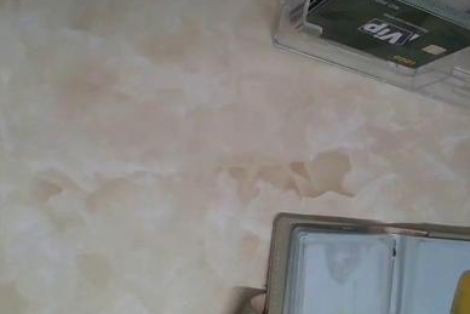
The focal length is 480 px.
Measured at the fingertips, my distance to the dark card at (x=391, y=22) is 19.8 cm.
